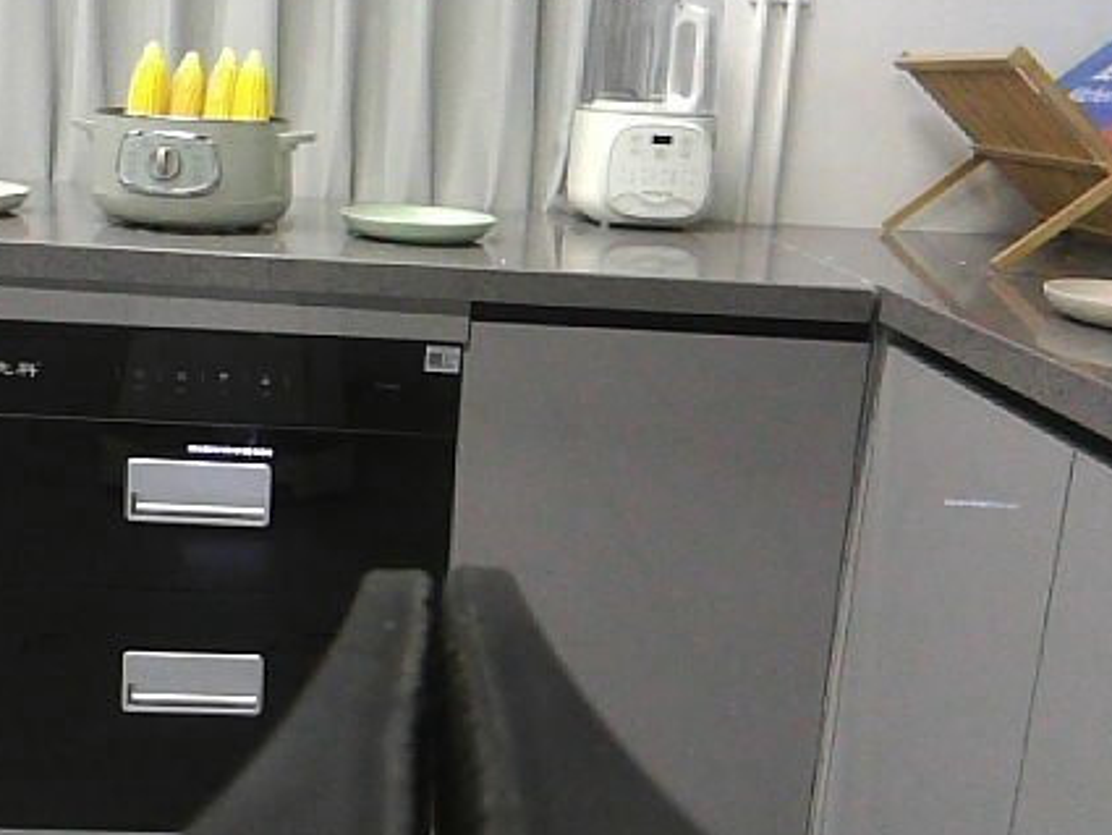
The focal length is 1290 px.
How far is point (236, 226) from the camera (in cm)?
157.3
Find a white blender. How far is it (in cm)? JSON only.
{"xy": [650, 98], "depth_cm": 191.6}
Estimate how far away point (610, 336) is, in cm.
146.7
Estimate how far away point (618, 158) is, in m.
1.847
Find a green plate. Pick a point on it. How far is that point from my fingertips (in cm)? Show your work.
Where the fingertips would meet: at (444, 664), depth ≈ 12.0 cm
Green plate: at (419, 223), depth ≈ 156.7 cm
Forward = object depth - fingertip depth = 156.7 - 12.0 = 144.7 cm
Right of the fingertips ≈ -2.8 cm
Down from the fingertips ≈ -17.2 cm
Total distance = √(forward² + right² + down²) = √(144.7² + (-2.8)² + (-17.2)²) = 145.7 cm
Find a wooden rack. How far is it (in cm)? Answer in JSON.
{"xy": [1063, 147], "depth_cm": 167.4}
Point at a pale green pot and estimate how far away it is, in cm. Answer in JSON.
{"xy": [194, 171], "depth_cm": 151.3}
